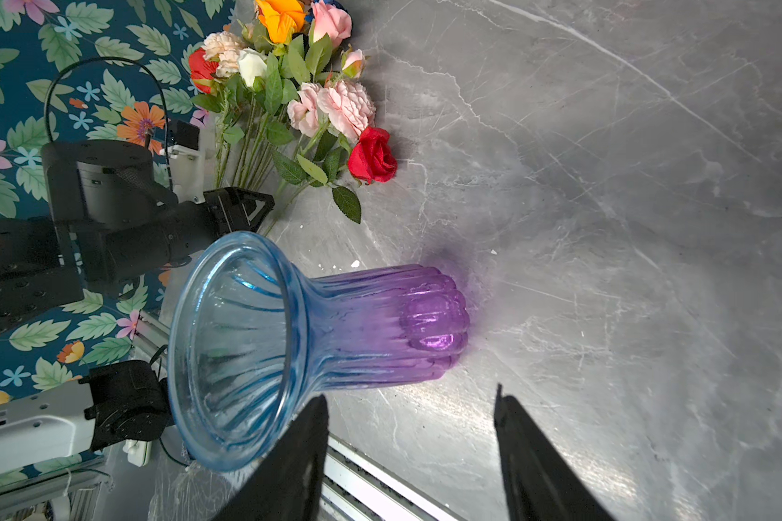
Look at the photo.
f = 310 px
Suppose one were moved onto the camera's line of sight to the other, both keeping their distances. Which of the vase at pixel [276, 335] or the red rose at pixel [372, 161] would do the blocking? Answer: the vase
If the camera's far clipping plane were pulled steadily inward, which of the red rose at pixel [372, 161] or the vase at pixel [276, 335] would get clipped first? Answer: the red rose
